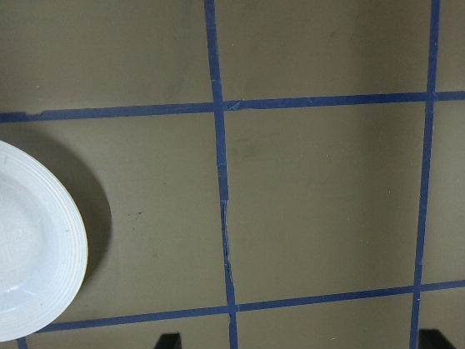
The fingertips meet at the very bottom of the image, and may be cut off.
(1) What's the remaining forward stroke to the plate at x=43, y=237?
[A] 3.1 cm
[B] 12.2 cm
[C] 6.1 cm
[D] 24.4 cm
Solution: [D]
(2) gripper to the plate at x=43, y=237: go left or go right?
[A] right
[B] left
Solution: [B]
